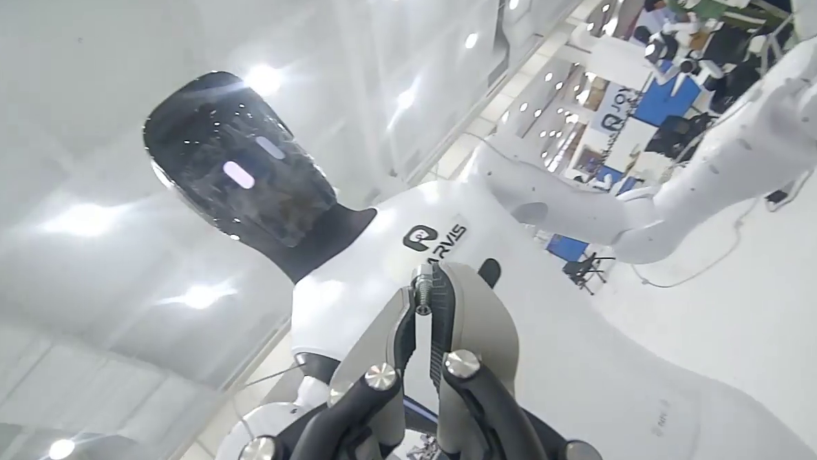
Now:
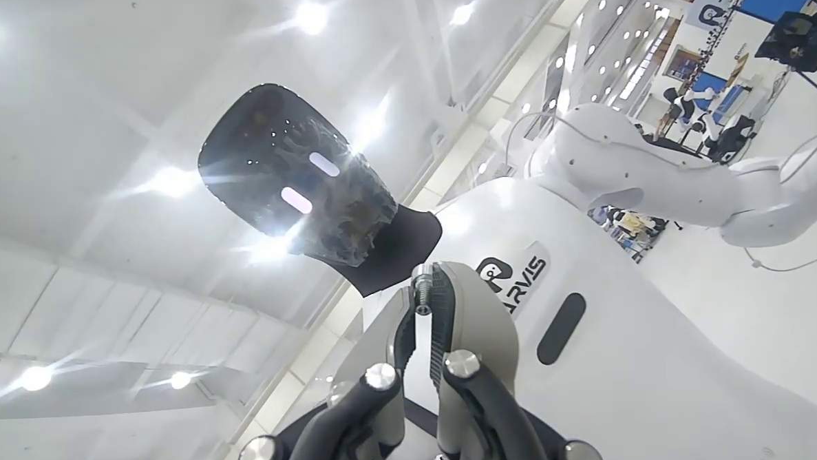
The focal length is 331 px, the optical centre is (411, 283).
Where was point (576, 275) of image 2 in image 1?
[493, 243]
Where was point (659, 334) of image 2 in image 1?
[563, 302]
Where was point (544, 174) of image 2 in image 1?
[467, 182]
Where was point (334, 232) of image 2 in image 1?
[274, 208]
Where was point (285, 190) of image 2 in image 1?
[228, 164]
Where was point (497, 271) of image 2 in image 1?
[424, 234]
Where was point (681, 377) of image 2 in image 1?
[583, 340]
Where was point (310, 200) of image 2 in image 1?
[252, 176]
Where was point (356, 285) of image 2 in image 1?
[288, 272]
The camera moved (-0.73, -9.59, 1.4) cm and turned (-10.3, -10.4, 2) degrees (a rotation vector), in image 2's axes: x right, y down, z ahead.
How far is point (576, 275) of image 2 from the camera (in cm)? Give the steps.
In image 1: (493, 243)
Lens distortion: small
Corrected for the turn = (493, 243) rotated by (10.3, 10.4, -2) degrees = (563, 171)
Shift in y = 171 - 275 = -104 px
Pixels from centre = 171 - 283 = -112 px
Depth = (focal length * move down - pixels from centre * move ahead) / shift = (331 * (-9.59) - (-112) * 1.4) / (-104) = (-3174.29 - (-156.8)) / (-104) = -3017.49 / (-104) = 29.0 cm
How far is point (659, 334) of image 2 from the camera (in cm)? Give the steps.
In image 1: (563, 302)
Lens distortion: small
Corrected for the turn = (563, 302) rotated by (10.3, 10.4, -2) degrees = (645, 234)
Shift in y = 234 - 334 = -100 px
Pixels from centre = 234 - 283 = -49 px
Depth = (focal length * move down - pixels from centre * move ahead) / shift = (331 * (-9.59) - (-49) * 1.4) / (-100) = (-3174.29 - (-68.6)) / (-100) = -3105.69 / (-100) = 31.1 cm
